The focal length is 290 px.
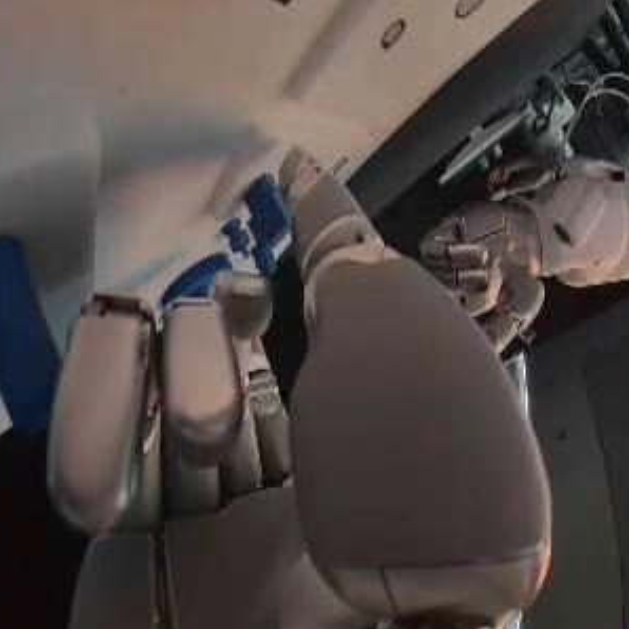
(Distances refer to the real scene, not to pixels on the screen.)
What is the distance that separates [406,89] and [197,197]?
0.13m

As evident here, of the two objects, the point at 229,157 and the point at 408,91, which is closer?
the point at 229,157

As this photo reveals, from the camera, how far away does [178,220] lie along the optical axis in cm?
12.8

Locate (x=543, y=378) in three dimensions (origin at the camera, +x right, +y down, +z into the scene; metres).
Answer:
(2.045, 0.454, 2.042)

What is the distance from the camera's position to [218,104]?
0.08 m

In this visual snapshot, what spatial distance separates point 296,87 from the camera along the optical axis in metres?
0.10

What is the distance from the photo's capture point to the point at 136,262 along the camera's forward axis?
5.09 inches

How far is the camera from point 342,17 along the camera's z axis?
0.256 feet

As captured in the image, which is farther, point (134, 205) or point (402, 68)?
point (402, 68)

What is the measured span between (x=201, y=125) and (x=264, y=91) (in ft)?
0.08

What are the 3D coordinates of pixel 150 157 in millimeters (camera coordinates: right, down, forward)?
(-55, -43, 81)

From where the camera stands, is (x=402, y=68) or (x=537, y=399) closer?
(x=402, y=68)

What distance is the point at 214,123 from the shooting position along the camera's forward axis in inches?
3.54

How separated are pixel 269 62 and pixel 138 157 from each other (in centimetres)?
5.0

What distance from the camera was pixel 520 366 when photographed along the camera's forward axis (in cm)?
232.4

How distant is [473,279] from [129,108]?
22.8 centimetres

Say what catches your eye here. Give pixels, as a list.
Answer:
- blue bar (11,330)

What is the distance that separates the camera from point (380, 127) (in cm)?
18.6
